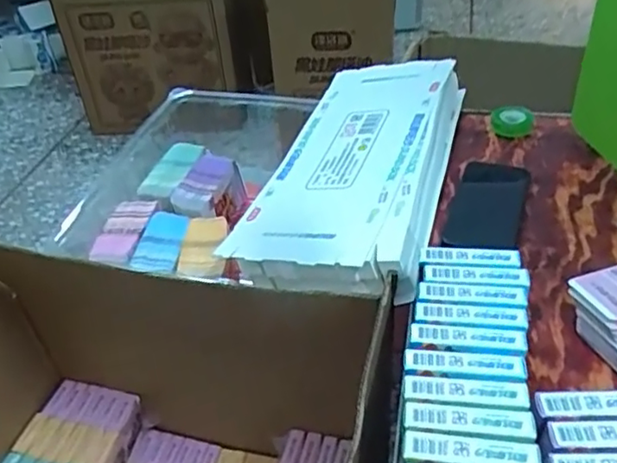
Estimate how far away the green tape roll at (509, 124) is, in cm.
85.9
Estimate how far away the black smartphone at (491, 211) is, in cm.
73.1
